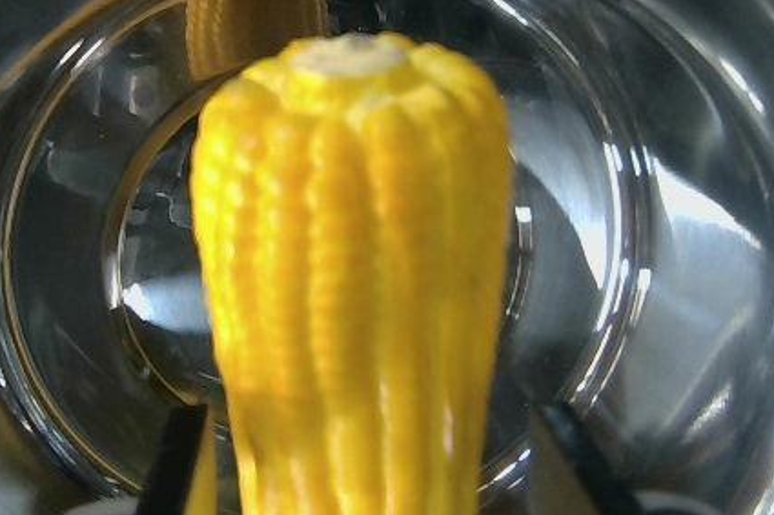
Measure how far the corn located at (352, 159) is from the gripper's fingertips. 5.8 centimetres.
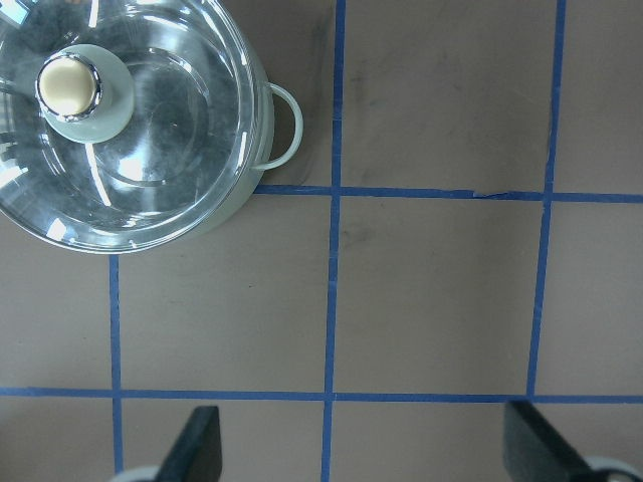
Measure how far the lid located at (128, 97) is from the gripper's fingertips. 28.5 centimetres.
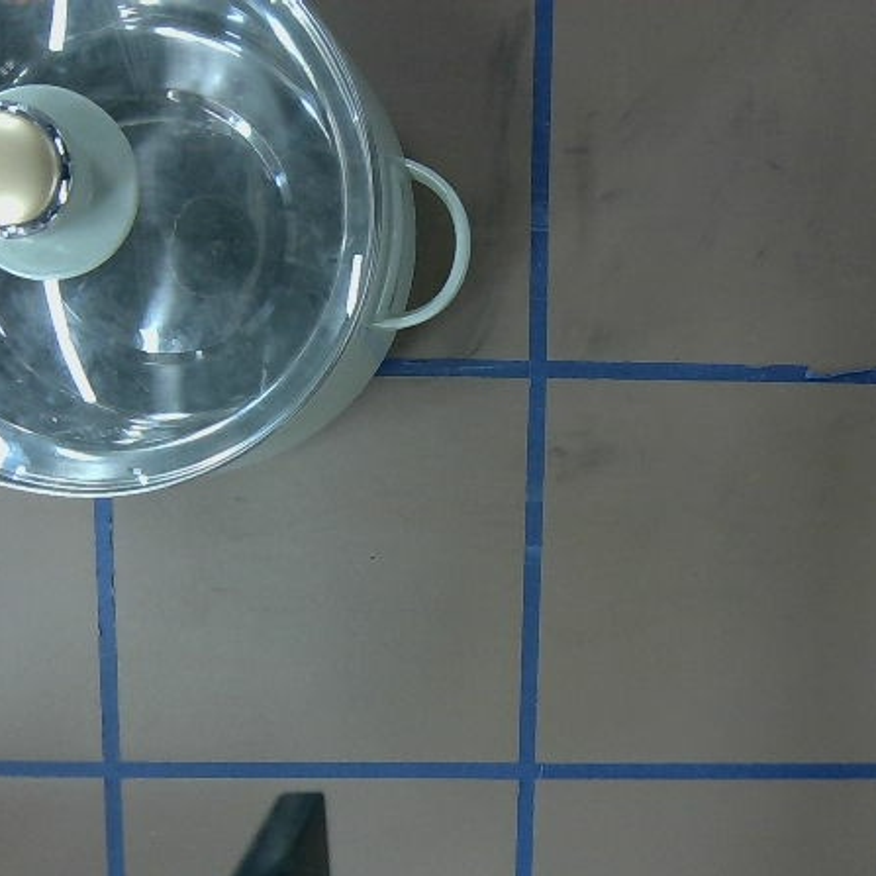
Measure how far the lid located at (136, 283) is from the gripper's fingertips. 36.5 centimetres.
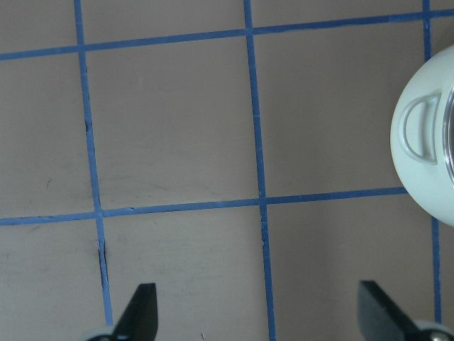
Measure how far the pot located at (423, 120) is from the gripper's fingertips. 29.0 centimetres.
